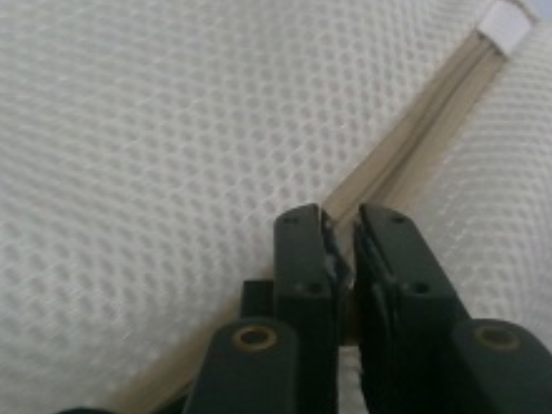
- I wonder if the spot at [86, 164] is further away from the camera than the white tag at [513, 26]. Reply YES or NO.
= NO.
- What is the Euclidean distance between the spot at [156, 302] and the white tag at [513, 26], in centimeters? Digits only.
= 13.9
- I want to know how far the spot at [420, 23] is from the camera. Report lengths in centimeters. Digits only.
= 15.3
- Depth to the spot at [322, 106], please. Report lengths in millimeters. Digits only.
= 134
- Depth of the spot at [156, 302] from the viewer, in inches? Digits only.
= 3.9
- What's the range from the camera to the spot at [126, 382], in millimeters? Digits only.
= 84
